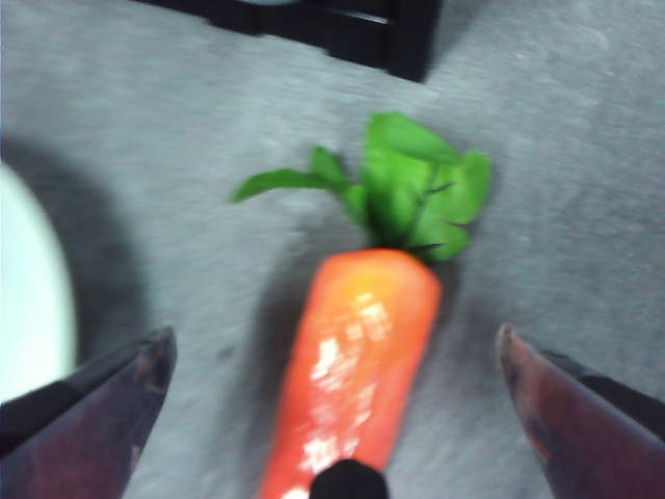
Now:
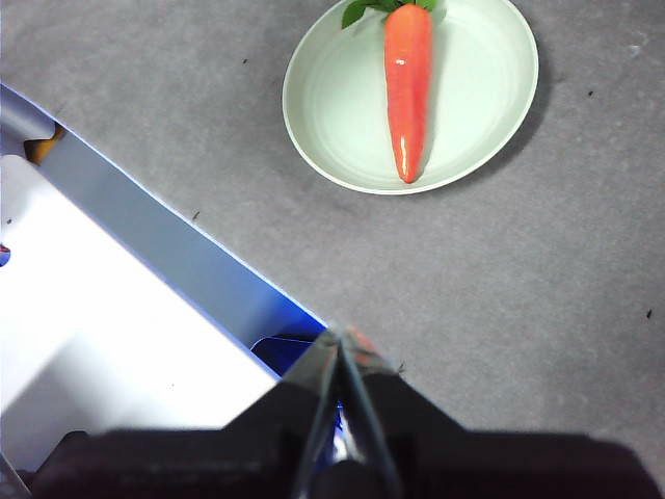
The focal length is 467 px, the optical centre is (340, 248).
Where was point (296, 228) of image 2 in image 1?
out of view
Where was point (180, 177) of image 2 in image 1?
out of view
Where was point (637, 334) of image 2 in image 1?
out of view
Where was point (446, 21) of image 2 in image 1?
out of view
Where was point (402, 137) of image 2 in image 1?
out of view
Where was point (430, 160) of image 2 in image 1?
out of view
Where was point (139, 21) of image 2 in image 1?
out of view
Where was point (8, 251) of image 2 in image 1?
out of view
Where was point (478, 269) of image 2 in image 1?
out of view
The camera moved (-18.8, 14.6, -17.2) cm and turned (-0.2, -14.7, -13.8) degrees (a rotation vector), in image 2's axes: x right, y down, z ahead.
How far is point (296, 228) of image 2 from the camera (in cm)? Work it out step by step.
In image 1: out of view, so can't triangulate
Depth by eye ≈ 37.8 cm
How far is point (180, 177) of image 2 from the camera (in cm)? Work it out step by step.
In image 1: out of view, so can't triangulate
Depth by eye ≈ 42.1 cm
